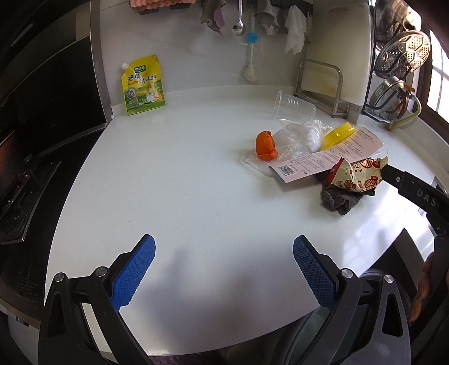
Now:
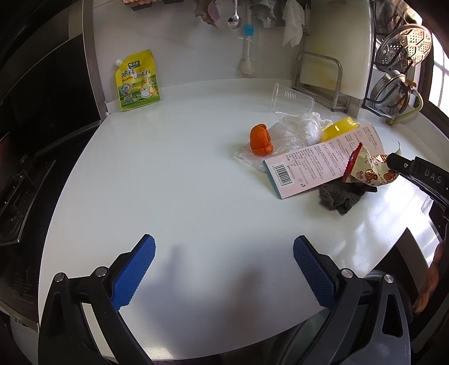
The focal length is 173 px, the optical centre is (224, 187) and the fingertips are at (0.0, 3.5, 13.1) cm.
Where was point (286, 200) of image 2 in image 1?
[289, 202]
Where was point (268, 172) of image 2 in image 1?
[274, 176]
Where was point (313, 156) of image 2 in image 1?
[315, 161]
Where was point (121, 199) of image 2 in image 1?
[128, 201]
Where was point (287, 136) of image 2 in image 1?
[290, 142]
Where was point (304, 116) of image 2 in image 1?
[306, 124]
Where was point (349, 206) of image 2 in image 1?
[349, 207]
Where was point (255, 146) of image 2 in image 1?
[260, 151]
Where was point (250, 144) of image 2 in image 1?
[256, 149]
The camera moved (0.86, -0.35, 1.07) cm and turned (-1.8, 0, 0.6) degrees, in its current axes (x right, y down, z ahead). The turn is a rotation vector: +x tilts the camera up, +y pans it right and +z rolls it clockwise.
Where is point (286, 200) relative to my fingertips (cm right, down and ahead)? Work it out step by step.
Match in image 1: (289, 202)
Lens distortion: small
With the camera's turn undone = (289, 202) rotated by (1.8, 0, -0.6) degrees = (289, 196)
Parallax in y = 196 - 200 = -4 px, too small to triangulate
Depth ≈ 17.6 cm
Right of the camera ≈ 6.7 cm
Down from the camera ≈ 1.4 cm
Offset = (right, down, depth) - fingertips = (6.7, 1.4, 17.6) - (0.0, 3.5, 13.1) = (6.7, -2.1, 4.5) cm
Between the fingers? no
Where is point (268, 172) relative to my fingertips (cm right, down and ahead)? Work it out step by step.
Match in image 1: (274, 176)
Lens distortion: small
With the camera's turn undone = (274, 176) rotated by (1.8, 0, -0.6) degrees = (274, 170)
Parallax in x = 274 - 268 = 6 px, too small to triangulate
Depth ≈ 19.7 cm
Right of the camera ≈ 5.2 cm
Down from the camera ≈ -1.7 cm
Offset = (right, down, depth) - fingertips = (5.2, -1.7, 19.7) - (0.0, 3.5, 13.1) = (5.2, -5.2, 6.6) cm
Between the fingers? no
